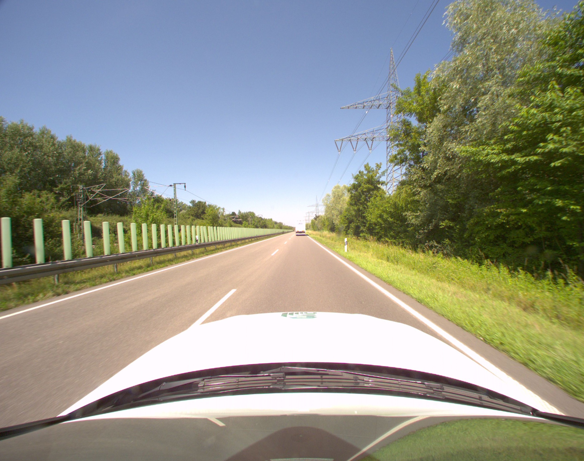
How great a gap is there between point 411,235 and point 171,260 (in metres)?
14.8

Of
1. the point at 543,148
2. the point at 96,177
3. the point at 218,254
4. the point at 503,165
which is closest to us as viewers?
the point at 543,148

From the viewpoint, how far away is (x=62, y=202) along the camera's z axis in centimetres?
1010

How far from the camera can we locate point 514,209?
697 centimetres

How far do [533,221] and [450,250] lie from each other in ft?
12.6

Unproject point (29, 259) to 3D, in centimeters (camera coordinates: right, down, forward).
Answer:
(-876, 100, 719)

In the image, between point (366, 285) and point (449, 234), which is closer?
point (366, 285)

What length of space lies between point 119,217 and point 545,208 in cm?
5726

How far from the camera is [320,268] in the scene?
8.66 meters

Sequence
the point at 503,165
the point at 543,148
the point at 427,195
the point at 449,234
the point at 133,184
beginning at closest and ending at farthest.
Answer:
the point at 543,148, the point at 503,165, the point at 449,234, the point at 427,195, the point at 133,184

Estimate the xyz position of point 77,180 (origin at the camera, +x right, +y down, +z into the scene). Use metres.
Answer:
(-40.51, -8.98, 40.53)

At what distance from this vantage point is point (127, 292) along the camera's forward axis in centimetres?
582

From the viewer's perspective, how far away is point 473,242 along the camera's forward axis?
31.0ft

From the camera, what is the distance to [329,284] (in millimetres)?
6090

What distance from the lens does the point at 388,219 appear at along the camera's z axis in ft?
56.4

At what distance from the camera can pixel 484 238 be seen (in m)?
8.77

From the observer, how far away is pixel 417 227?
526 inches

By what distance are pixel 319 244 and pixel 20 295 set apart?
19.4 metres

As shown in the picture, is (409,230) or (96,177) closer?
(409,230)

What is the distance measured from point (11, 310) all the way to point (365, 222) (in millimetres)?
25270

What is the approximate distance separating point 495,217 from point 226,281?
31.5ft

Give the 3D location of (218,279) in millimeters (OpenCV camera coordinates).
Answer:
(-2464, 1591, 6954)

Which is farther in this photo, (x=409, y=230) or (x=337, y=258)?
(x=409, y=230)
